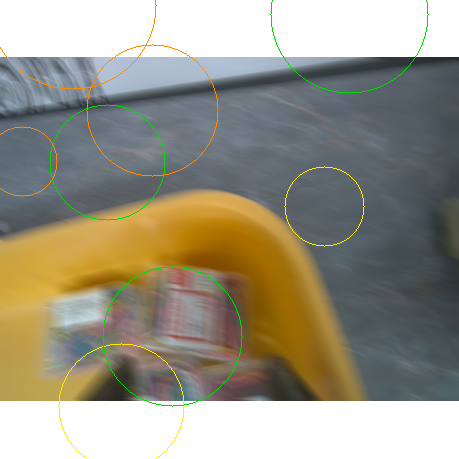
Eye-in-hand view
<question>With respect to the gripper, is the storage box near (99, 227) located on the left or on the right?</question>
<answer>Left</answer>
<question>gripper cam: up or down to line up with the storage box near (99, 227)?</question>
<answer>Up</answer>
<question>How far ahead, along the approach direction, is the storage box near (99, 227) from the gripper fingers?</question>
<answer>0.039 meters</answer>
